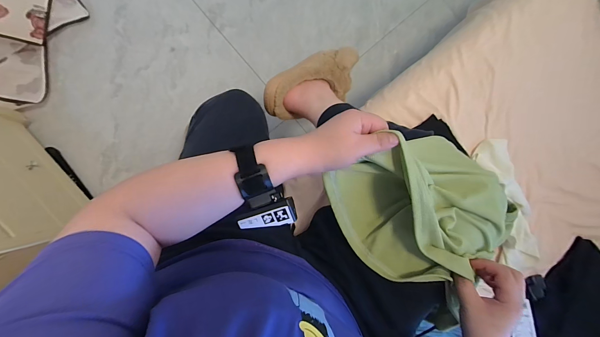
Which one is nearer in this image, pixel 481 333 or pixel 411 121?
pixel 481 333

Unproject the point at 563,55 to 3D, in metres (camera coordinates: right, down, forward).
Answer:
(0.637, -0.273, 0.689)

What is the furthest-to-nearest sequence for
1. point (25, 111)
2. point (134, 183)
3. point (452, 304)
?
point (25, 111)
point (452, 304)
point (134, 183)

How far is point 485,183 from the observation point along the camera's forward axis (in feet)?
1.329

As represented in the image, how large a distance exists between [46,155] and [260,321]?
1012 mm

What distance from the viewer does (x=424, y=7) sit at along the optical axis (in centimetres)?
117.5

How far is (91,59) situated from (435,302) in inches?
48.63

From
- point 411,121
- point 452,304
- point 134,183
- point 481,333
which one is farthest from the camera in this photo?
point 411,121

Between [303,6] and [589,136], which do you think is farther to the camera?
[303,6]

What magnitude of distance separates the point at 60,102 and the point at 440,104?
3.865 ft

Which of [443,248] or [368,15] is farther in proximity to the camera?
[368,15]

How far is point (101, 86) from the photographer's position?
0.979 m

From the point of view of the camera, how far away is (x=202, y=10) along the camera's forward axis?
40.85 inches

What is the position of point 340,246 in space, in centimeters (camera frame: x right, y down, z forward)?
(6.3, 12.1, 44.2)

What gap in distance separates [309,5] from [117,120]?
0.806m

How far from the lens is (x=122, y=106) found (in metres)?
0.985

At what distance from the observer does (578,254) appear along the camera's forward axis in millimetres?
667

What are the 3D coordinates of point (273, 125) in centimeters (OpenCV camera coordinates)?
(-9.3, -15.1, 99.9)

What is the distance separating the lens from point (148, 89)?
1.002 meters

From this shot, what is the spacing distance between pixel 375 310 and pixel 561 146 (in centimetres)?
66.5

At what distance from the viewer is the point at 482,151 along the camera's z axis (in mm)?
620

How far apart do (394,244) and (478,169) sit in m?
0.165

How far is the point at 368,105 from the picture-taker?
689 millimetres
